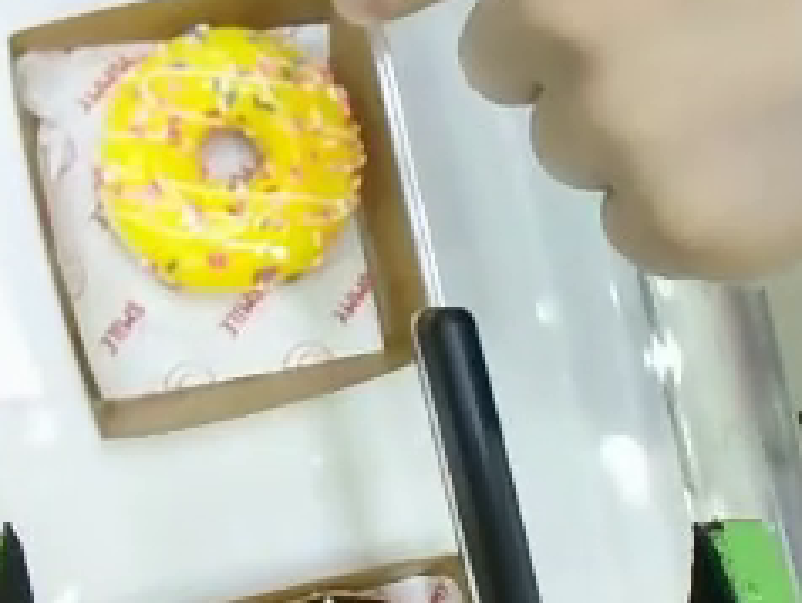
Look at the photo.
**Before grasping, the arm should get the yellow-iced donut @ (x=230, y=146) into the image centre. Should the camera yaw right or left?**
Left

**Where should a robot be, right or left of the yellow-iced donut @ (x=230, y=146), to pull it away from the side edge of the picture it's nearest?**
Right

